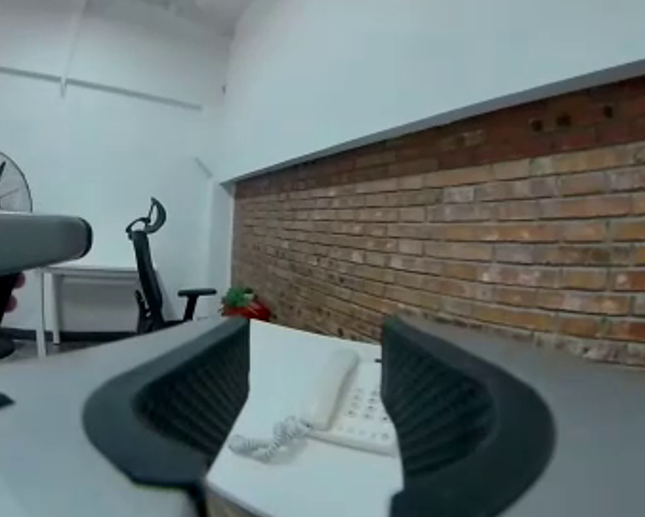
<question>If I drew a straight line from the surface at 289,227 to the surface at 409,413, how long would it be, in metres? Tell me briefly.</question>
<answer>Roughly 1.61 m in a straight line.</answer>
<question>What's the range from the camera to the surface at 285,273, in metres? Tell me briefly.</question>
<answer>1.72 m.</answer>
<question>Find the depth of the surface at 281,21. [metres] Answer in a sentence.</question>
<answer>The surface at 281,21 sits about 1.43 m away.</answer>
